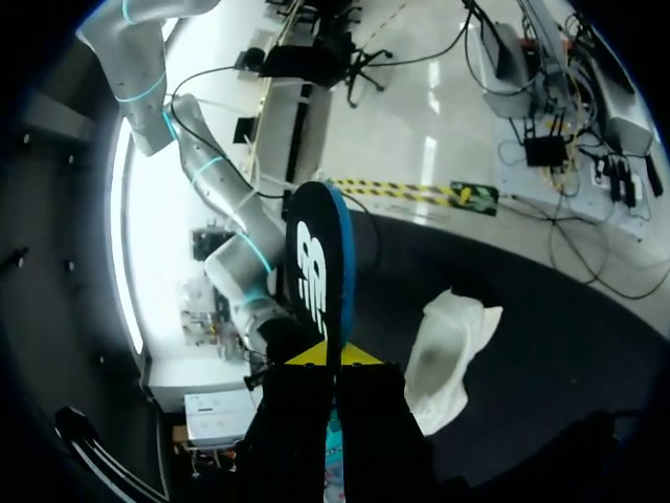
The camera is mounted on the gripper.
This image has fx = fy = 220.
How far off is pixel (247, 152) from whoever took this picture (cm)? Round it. 249 cm
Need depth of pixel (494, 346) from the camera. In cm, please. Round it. 24 cm
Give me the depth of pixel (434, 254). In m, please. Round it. 0.35 m
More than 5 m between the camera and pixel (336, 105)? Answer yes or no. no
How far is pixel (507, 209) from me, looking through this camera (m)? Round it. 0.77 m
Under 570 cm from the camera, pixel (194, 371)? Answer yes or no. yes
